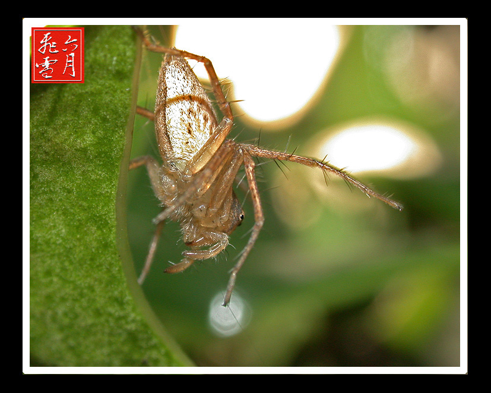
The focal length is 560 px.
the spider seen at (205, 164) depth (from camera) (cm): 2
